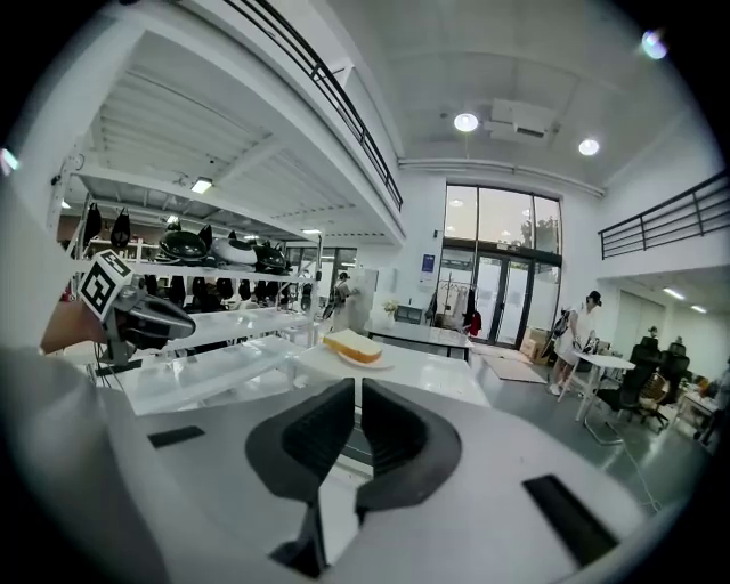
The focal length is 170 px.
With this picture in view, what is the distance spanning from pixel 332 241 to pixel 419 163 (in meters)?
3.363

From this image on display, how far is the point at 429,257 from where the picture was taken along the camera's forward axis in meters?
4.190

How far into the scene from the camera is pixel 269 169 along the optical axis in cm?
187.8

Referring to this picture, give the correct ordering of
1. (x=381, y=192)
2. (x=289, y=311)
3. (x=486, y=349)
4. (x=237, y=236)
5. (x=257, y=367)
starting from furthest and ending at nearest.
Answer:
1. (x=486, y=349)
2. (x=381, y=192)
3. (x=289, y=311)
4. (x=237, y=236)
5. (x=257, y=367)

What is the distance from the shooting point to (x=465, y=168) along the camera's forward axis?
3.520m

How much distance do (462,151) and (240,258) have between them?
17.946ft

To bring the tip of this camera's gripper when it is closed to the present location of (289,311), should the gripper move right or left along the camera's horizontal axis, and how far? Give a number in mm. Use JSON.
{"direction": "left", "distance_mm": 827}

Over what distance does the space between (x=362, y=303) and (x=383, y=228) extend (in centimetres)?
191.6

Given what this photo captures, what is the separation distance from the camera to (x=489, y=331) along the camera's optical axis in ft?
12.602

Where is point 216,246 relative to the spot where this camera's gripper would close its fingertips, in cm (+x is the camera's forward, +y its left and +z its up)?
(88.5, 105.2, 40.0)

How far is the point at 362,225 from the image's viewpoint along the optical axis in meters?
3.924

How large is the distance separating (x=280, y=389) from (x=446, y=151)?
6063 mm

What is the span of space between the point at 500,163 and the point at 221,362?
6306mm

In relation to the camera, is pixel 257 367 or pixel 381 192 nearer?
pixel 257 367

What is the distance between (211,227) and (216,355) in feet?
3.798

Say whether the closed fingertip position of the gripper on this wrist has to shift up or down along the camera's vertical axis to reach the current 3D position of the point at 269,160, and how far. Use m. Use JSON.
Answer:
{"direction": "up", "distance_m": 1.755}

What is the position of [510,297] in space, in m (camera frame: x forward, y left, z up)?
(3.646, -3.783, -0.051)

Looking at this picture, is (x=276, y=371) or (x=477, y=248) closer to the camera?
(x=276, y=371)

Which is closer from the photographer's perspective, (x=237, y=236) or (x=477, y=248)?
(x=237, y=236)

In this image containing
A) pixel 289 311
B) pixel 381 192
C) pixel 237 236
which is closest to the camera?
pixel 237 236

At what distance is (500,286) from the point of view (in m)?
3.751

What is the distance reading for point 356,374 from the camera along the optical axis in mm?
329

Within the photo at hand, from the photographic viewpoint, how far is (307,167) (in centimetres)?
190.4

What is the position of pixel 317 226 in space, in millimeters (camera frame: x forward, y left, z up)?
(3951, 1116, 1674)

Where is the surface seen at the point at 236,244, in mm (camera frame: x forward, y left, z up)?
(1046, 909, 363)

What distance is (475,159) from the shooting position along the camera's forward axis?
326.1cm

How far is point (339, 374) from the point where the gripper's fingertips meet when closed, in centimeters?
24.2
